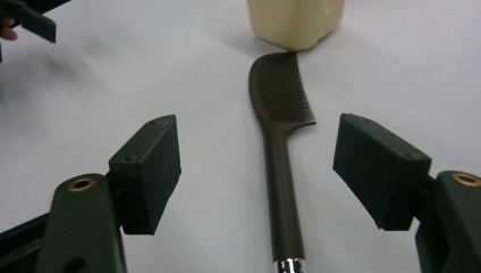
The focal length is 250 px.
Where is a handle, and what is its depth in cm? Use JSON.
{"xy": [287, 247], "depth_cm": 14.0}
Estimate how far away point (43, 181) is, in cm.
22.6
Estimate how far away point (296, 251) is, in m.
0.139
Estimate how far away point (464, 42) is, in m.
0.232
